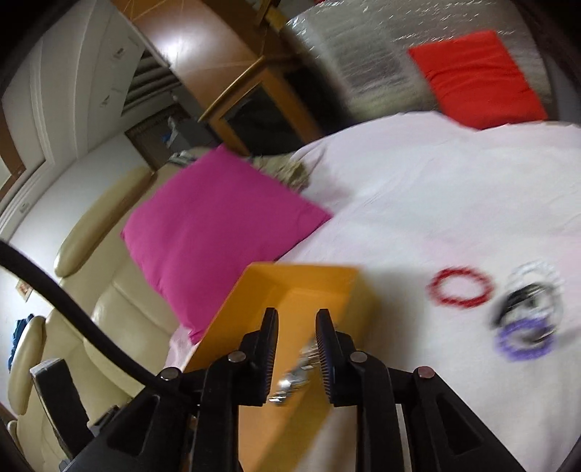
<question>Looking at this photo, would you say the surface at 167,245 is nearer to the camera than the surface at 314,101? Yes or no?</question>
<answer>yes</answer>
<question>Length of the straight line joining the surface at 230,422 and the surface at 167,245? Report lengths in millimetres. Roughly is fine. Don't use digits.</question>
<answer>four hundred eleven millimetres</answer>
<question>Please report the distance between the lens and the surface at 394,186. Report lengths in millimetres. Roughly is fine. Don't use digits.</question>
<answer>four hundred one millimetres</answer>
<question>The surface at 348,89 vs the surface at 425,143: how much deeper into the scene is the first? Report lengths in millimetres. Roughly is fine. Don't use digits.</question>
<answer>three hundred fifty-six millimetres</answer>
